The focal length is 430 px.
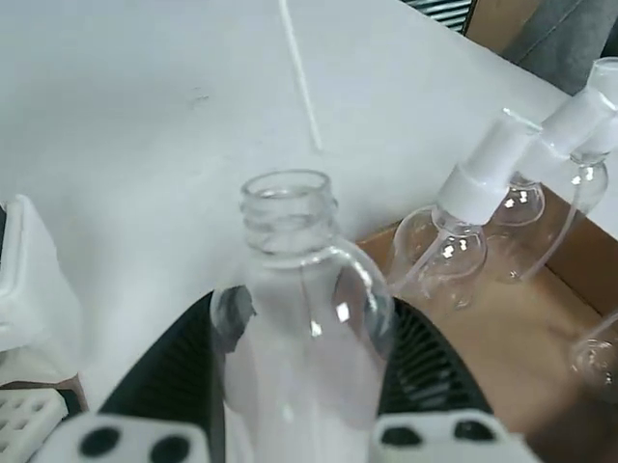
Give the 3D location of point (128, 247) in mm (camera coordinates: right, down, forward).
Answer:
(-120, 10, 278)

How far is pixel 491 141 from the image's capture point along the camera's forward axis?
150 mm

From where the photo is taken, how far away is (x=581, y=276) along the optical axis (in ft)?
0.917

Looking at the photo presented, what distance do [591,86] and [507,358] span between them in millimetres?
157

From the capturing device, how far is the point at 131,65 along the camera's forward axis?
39.3 cm

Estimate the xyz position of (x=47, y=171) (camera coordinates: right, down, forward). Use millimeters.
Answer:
(-189, -43, 306)

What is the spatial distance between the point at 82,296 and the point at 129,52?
25.7 cm

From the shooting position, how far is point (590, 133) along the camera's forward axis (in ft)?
0.599

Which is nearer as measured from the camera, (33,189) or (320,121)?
(33,189)

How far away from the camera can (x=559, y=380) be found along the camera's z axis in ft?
0.824

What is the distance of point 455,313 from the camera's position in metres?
0.271

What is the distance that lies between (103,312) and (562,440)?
0.850 ft

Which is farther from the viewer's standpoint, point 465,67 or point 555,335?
point 465,67

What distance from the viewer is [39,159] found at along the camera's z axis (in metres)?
0.312

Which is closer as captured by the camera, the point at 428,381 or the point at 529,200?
the point at 428,381

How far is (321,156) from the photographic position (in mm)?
355

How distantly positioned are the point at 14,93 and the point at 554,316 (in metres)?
0.435

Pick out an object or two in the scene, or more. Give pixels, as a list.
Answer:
- clear bottle (290, 260)
